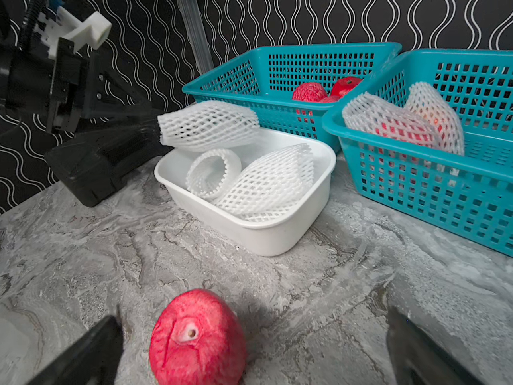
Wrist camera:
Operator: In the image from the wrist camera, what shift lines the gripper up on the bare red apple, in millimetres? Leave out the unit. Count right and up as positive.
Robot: [-45, -98]
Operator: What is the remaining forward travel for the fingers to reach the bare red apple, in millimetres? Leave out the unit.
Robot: 59
